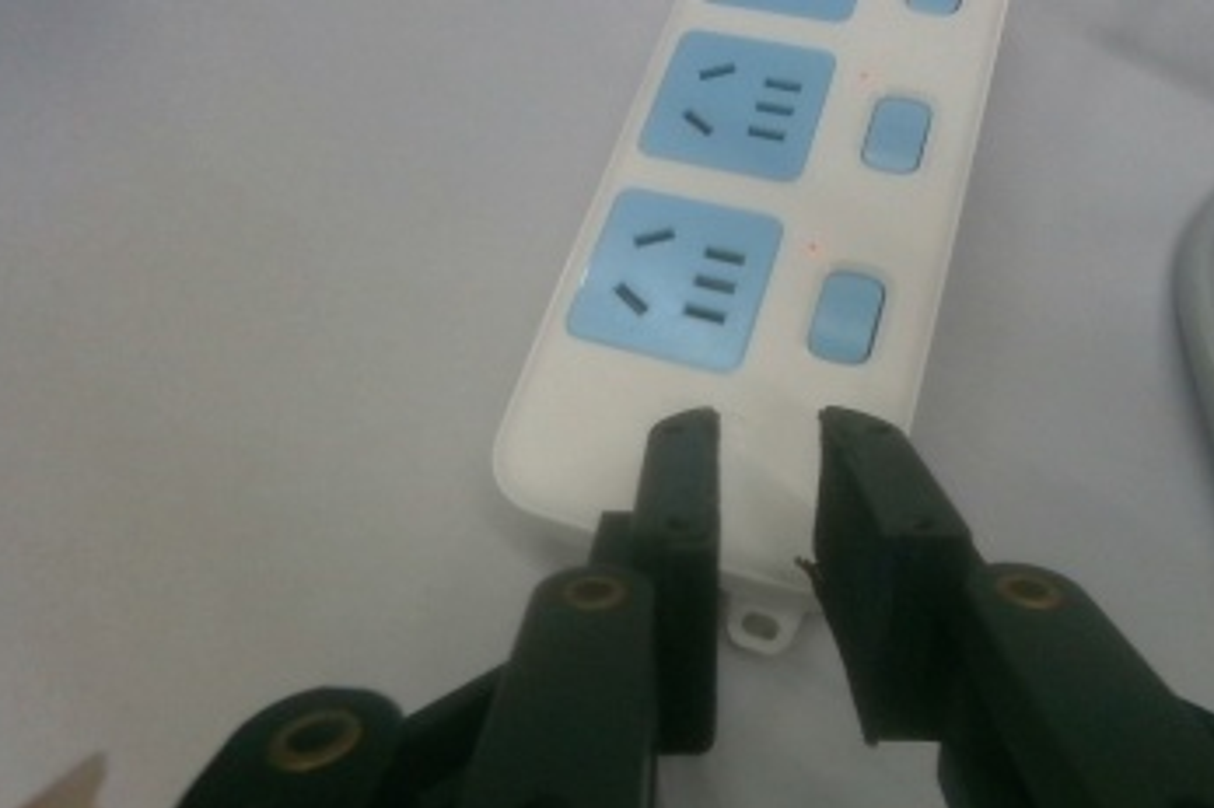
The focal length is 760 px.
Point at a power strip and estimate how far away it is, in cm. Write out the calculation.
Location: (750, 264)
Edges: (593, 211), (928, 345)
Apparent span = sqrt((928 - 593)^2 + (345 - 211)^2) = 361 px
Actual span: about 6.9 cm
Depth = focal length * actual span / apparent span = 760 * 6.9 / 361 = 14.5 cm
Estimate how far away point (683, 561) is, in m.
0.075
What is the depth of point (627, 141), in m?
0.156
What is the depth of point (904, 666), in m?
0.077
